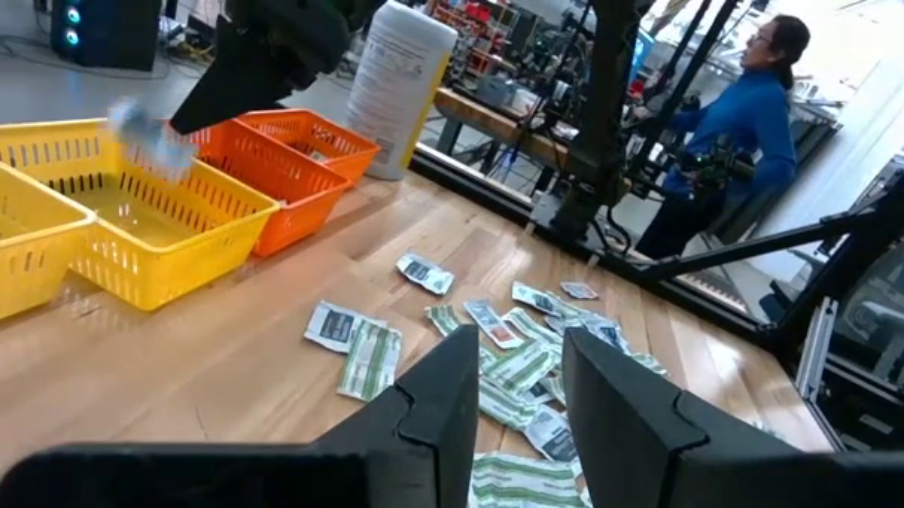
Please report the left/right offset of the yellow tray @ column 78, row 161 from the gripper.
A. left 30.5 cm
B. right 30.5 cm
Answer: A
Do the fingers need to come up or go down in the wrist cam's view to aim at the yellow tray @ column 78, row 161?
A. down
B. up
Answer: B
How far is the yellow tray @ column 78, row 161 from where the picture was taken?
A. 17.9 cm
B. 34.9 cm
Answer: B
